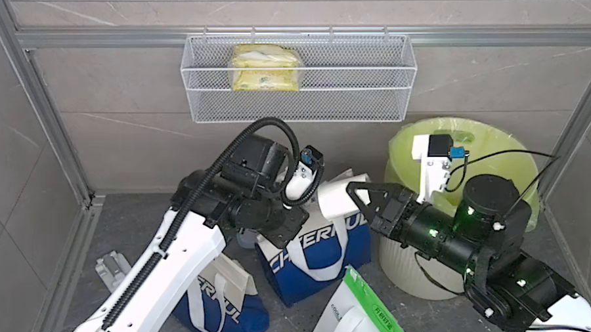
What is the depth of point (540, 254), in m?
1.114
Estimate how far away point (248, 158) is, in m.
0.586
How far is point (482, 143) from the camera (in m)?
0.958
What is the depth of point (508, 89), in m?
1.043
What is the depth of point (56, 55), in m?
0.979
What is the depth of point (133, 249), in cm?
111.5
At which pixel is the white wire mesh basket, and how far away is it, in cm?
(338, 80), 90.6 cm
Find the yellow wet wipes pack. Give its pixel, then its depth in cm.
(255, 67), 88.8 cm
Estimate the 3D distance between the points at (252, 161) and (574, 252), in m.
0.942
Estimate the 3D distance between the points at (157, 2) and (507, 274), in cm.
77.7
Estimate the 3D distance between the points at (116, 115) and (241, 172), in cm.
63.5
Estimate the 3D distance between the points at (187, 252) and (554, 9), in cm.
86.6
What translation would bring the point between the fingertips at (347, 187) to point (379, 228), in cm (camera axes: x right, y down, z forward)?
3.0, 5.8, -7.7
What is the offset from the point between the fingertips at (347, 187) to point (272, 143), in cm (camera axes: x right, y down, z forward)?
-10.1, -4.9, -6.0
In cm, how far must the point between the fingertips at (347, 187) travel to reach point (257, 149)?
14.7
